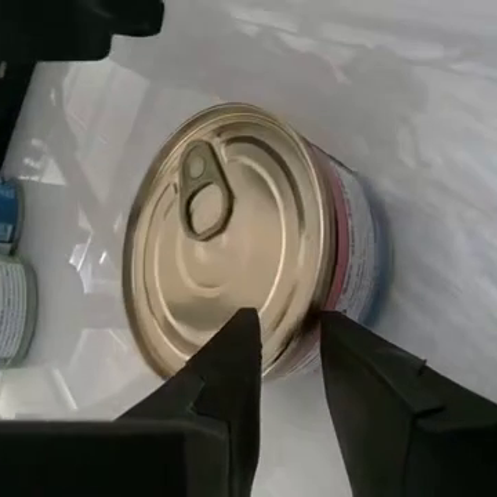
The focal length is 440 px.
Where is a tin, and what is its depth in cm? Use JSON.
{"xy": [251, 229], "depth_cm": 12.2}
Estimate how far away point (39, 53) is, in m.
0.115
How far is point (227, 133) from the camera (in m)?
0.132
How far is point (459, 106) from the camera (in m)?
0.130
